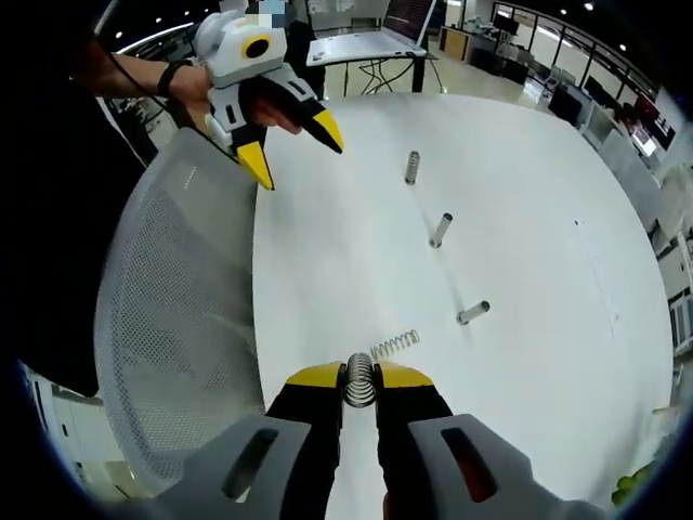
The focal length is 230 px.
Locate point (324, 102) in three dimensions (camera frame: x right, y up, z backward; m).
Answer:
(-0.081, 0.418, -0.479)

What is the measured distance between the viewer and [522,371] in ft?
0.683

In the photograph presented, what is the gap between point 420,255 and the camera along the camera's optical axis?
0.282 meters

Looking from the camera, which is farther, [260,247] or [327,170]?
[327,170]

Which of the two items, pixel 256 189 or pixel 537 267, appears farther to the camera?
pixel 256 189

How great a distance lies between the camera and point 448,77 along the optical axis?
228.5cm

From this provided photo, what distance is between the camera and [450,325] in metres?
0.243

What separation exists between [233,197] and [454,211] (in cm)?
34.6

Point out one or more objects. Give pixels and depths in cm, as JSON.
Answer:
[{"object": "loose spring", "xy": [395, 343], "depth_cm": 23.8}]

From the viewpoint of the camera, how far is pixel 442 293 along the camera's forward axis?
260 mm

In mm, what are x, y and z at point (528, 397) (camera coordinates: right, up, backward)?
(220, -168, -192)

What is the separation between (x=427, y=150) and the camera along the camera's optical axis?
37.2 cm

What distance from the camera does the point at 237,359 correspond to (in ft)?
0.896

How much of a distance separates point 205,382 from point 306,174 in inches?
13.44

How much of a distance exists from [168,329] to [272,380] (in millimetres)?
142

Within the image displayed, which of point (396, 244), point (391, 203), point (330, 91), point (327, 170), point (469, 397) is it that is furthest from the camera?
point (330, 91)

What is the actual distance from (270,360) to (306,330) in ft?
0.188

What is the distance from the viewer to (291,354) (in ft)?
0.780
